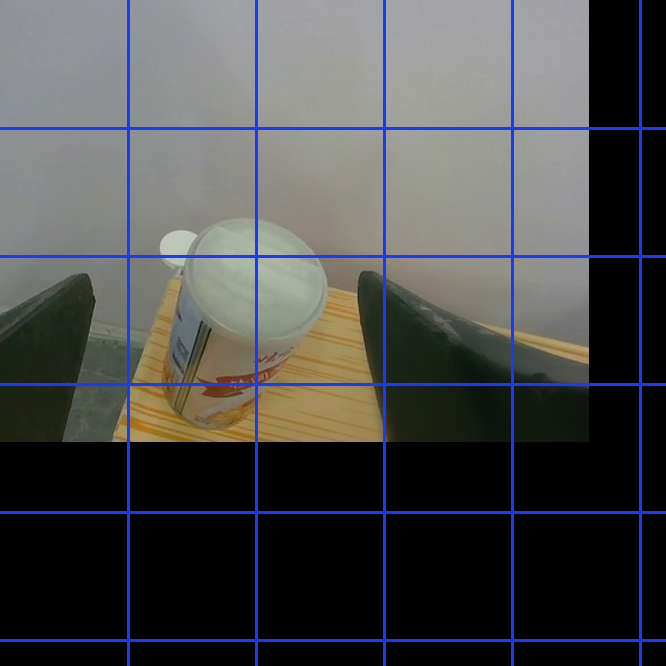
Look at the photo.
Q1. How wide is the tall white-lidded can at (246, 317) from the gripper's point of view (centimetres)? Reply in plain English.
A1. I'd say 6.4 centimetres.

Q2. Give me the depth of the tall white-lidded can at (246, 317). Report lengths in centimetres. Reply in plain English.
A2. Roughly 19.8 centimetres from the viewpoint.

